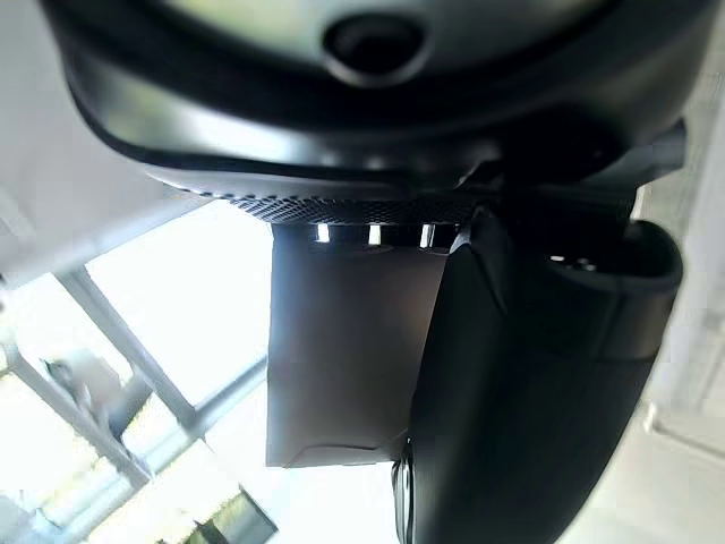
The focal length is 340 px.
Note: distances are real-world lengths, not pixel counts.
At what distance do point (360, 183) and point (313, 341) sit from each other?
5.1 cm

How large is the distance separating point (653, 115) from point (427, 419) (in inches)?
2.50

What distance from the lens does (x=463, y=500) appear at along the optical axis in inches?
2.50

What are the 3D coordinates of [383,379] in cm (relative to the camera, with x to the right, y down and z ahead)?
(0.1, 2.6, 9.6)

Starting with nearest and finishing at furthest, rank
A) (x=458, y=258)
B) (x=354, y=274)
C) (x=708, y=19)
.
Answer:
(x=708, y=19) < (x=458, y=258) < (x=354, y=274)

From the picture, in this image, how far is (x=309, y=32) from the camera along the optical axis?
0.135 ft

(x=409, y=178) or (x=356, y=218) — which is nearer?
(x=409, y=178)

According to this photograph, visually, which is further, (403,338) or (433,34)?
(403,338)

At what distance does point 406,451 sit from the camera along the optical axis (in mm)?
88

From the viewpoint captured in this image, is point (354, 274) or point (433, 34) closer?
point (433, 34)

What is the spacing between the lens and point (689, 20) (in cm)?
3.8

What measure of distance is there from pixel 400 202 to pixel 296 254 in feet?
0.111

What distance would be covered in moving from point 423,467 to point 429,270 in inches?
1.82

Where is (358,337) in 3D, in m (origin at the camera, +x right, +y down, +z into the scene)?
(-0.006, 0.014, 0.093)

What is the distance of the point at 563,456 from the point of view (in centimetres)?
5.7

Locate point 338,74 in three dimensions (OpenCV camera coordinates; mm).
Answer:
(-5, -28, 45)

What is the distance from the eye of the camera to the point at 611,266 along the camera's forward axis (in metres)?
0.055

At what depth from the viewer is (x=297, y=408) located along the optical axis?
3.85 inches

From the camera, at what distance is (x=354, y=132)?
1.91 inches

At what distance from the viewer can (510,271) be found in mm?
50

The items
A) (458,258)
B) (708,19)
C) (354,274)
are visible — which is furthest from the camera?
(354,274)

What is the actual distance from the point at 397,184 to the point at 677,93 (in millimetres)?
40

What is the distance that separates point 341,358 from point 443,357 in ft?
0.122
